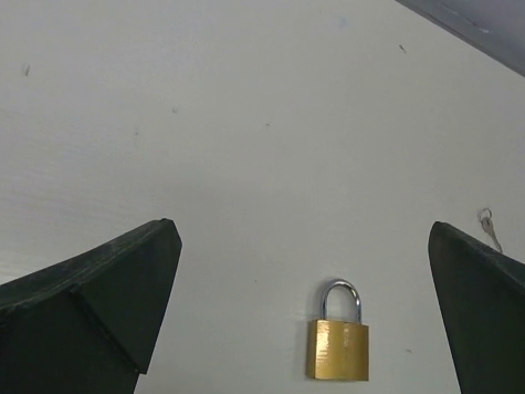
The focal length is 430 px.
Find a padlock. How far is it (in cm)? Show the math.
Position in the image: (338, 343)
Edges: (338, 279), (338, 380)
Span in the image = 380 − 279 = 101 px
Real span ≈ 7.4 cm
Depth = focal length × real span ÷ span in the image = 430 × 7.4 ÷ 101 = 31.5 cm
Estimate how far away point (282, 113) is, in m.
0.37
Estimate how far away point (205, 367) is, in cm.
26.8
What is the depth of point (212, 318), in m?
0.28
